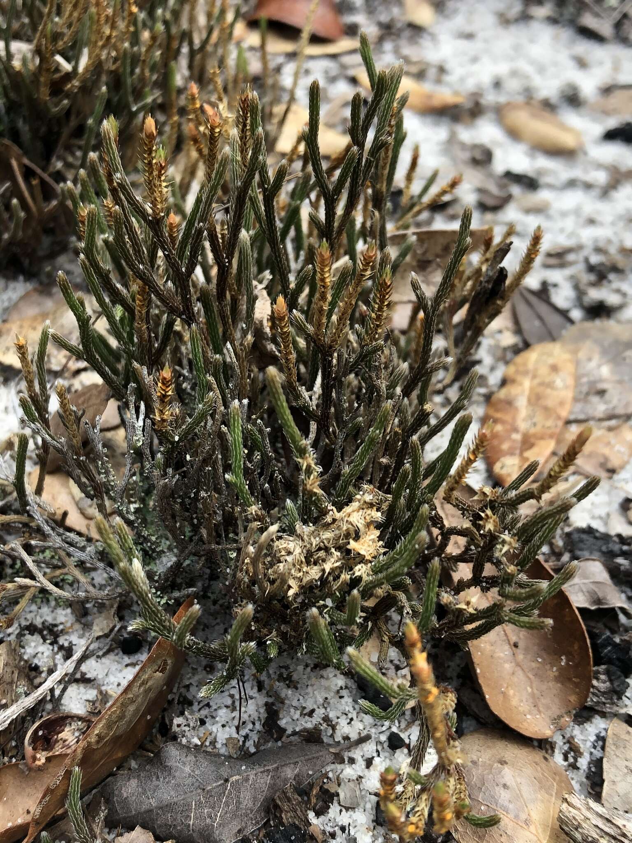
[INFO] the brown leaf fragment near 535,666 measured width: 3.0 cm.
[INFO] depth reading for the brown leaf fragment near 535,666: 18.9 cm.
